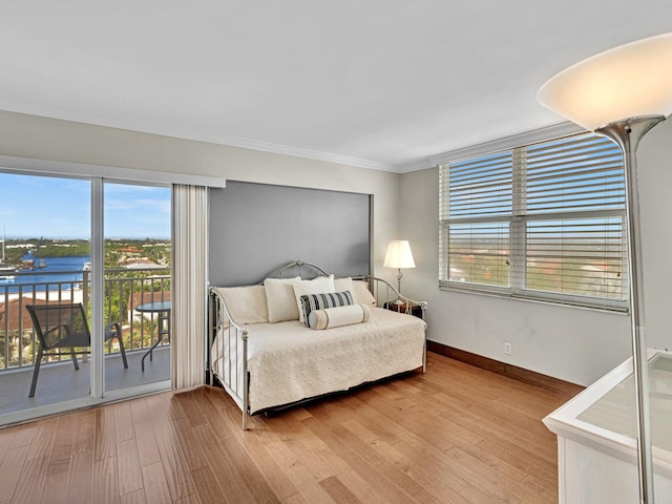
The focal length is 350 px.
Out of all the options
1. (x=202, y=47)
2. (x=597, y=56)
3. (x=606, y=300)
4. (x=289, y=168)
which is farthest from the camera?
(x=289, y=168)

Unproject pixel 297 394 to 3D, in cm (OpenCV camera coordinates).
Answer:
(-30, 113, 276)

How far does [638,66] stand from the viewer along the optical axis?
0.83 meters

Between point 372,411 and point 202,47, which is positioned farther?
point 372,411

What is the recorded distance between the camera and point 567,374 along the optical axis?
3.10 metres

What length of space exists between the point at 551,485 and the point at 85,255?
142 inches

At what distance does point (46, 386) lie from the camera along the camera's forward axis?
2.79 meters

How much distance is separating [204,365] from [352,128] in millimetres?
2640

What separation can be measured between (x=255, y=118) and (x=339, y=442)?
256cm

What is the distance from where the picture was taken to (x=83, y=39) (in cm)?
176

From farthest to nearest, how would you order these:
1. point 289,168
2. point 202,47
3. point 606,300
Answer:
point 289,168
point 606,300
point 202,47

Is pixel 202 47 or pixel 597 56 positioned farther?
pixel 202 47

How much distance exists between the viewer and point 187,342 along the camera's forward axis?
323 cm

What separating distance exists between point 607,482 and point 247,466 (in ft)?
6.09

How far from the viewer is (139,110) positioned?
2701 mm

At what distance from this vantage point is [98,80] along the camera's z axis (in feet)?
7.23

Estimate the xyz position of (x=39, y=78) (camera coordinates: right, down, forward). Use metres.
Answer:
(-1.86, -1.09, 2.18)

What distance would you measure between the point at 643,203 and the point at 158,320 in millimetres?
4207

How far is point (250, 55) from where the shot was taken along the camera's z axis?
1.91m

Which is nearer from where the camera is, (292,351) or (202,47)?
(202,47)

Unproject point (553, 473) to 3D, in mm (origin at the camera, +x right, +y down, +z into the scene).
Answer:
(1274, 1292, 2031)

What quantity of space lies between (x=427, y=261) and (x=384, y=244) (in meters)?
0.62

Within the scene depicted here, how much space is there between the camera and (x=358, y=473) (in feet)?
6.78
